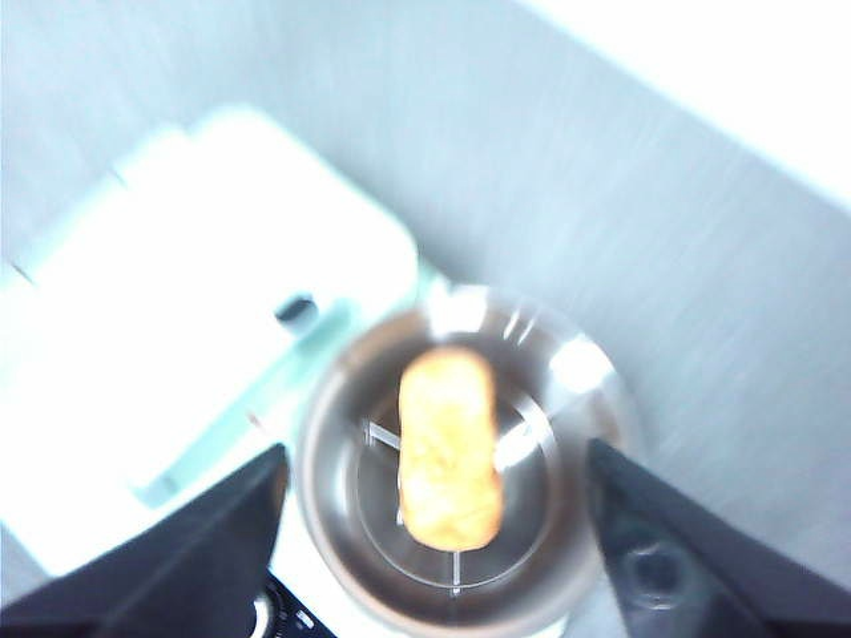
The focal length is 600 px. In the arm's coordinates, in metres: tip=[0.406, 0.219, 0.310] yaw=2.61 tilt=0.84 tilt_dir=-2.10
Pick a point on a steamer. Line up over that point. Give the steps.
Steamer: at (459, 459)
Going straight down, the gripper lands at: (431, 548)
Error right in the image: about 0.012 m
Error up in the image: about 0.036 m
Image right, in the arm's axes = (cos(yaw), sin(yaw)) = (cos(2.61), sin(2.61)) = (-0.862, 0.507)
Image up, in the arm's axes = (-sin(yaw), cos(yaw)) = (-0.507, -0.862)
Move = error right * image right + error up * image up = 0.012 * (-0.862, 0.507) + 0.036 * (-0.507, -0.862) = (-0.029, -0.025) m
Target = tip + move = (0.406, 0.219) + (-0.029, -0.025) = (0.377, 0.194) m
Distance to move = sqrt((-0.029)^2 + (-0.025)^2) = 0.038 m
Already lined up (within 0.02 m)? 0.038 >= 0.02, so no
